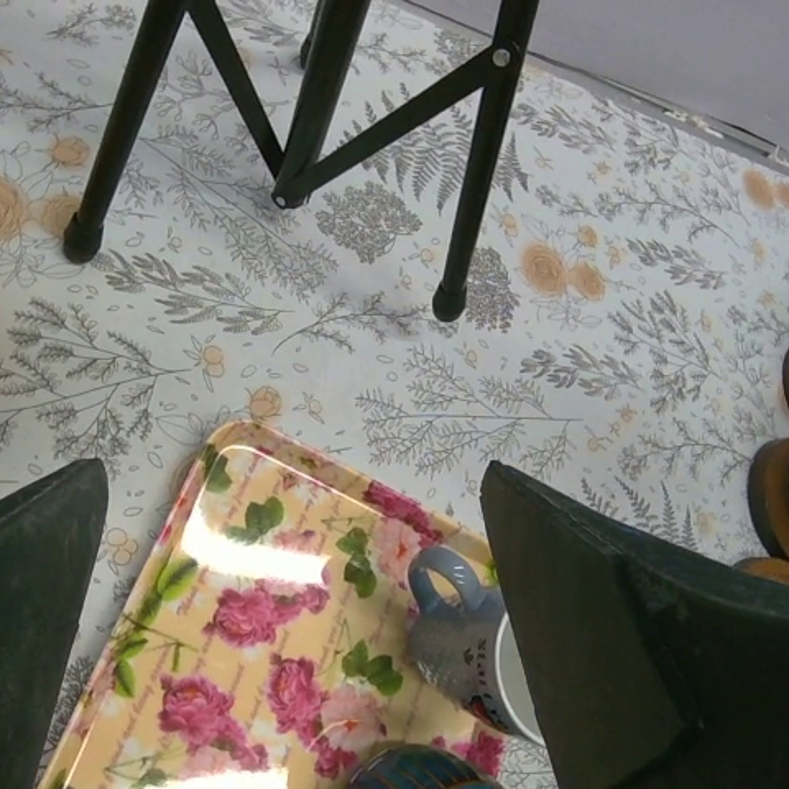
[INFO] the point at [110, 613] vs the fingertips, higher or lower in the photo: Lower.
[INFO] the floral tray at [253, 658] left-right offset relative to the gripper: Left by 2.2 centimeters.
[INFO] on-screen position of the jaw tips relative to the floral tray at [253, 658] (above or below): Above.
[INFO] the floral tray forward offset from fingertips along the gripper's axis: 2.2 centimeters.
